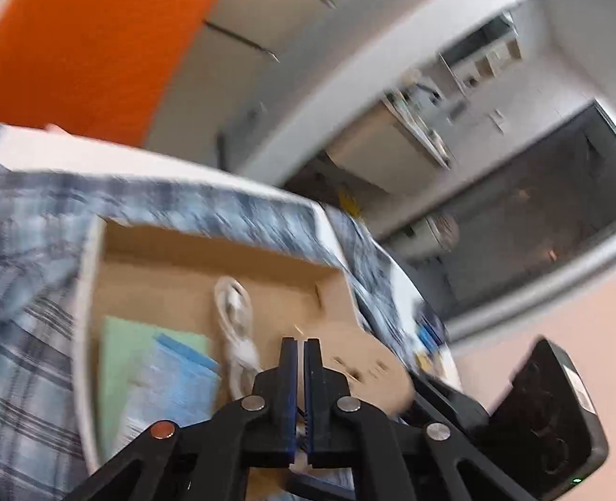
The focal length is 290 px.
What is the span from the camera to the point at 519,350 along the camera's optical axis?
46.2cm

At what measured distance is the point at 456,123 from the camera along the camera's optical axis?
5.729 ft

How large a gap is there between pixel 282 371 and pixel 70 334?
15.3cm

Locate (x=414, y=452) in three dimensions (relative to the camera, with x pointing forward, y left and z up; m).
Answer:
(0.059, -0.029, -0.053)

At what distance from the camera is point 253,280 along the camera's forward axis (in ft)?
0.871

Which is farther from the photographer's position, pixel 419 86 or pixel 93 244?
pixel 419 86

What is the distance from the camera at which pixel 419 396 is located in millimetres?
159

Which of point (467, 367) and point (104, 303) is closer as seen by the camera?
point (104, 303)

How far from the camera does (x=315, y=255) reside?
0.359 meters

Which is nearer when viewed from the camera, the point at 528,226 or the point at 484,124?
the point at 484,124

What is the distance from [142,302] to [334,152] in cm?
135.2

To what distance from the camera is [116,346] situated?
0.131 meters

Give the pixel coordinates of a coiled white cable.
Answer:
(237, 329)

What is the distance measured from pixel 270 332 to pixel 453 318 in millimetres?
1682

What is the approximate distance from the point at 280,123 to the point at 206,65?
468 mm

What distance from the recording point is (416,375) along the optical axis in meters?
0.177

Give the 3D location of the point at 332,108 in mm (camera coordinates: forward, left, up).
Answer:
(1106, -106, 592)

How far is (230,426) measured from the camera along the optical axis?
64mm
